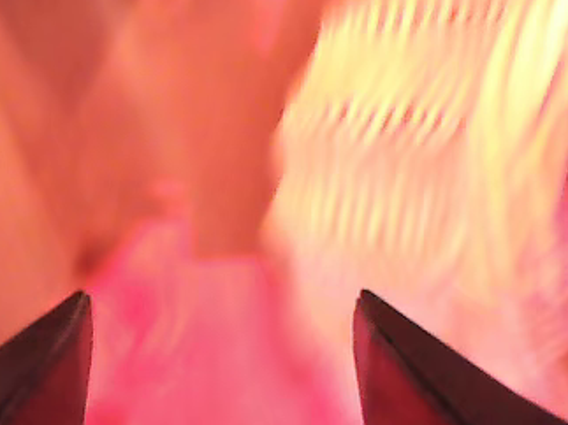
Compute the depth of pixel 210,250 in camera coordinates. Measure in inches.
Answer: That's 10.1 in.
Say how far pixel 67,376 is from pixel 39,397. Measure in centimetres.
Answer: About 1.1 cm, straight-line.
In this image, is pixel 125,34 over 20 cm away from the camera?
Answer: Yes
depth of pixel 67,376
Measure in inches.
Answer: 4.4 in from the camera.
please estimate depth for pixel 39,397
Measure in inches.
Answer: 3.9 in or so.
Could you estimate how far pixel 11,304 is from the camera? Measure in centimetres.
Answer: Close to 23.9 cm.
